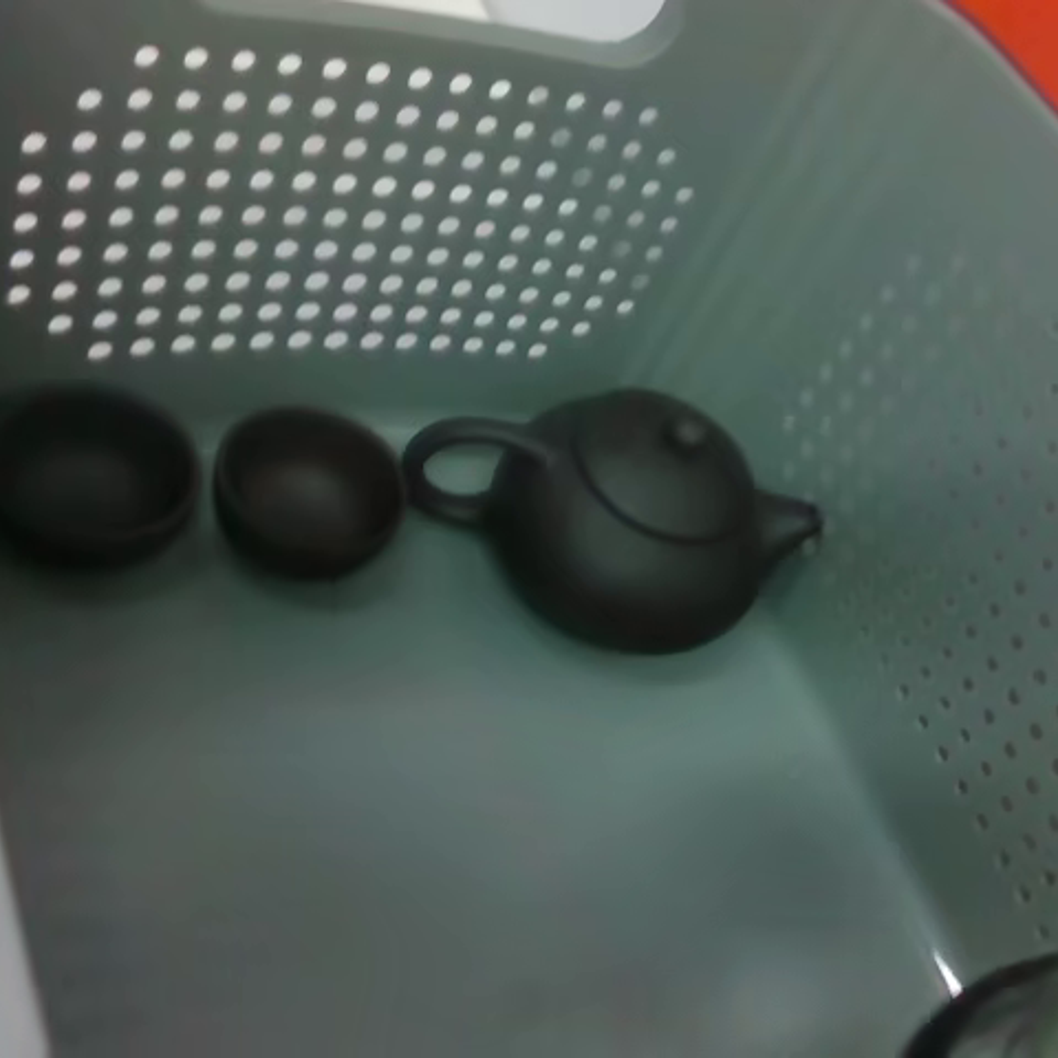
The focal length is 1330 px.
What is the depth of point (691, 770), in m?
0.364
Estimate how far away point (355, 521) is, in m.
0.355
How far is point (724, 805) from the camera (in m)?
0.362
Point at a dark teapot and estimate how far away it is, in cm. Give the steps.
Pixel: (629, 527)
Endpoints: (522, 595), (684, 405)
Apparent span = sqrt((684 - 522)**2 + (595 - 405)**2) = 250 px
Actual span ~ 6.9 cm
Distance = focal length * actual span / apparent span = 1330 * 6.9 / 250 = 36.7 cm
